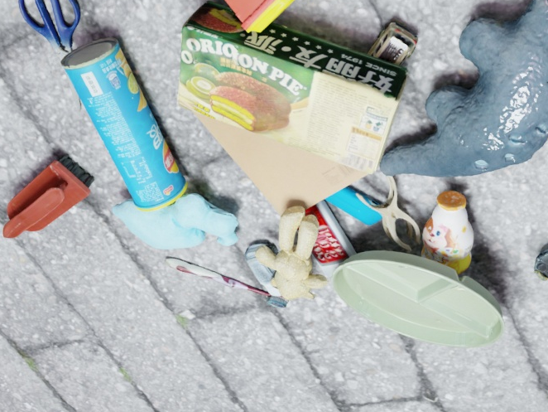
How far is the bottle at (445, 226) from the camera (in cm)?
93.4
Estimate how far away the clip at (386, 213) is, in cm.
94.1
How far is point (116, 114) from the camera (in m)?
0.892
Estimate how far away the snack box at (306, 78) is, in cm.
83.0
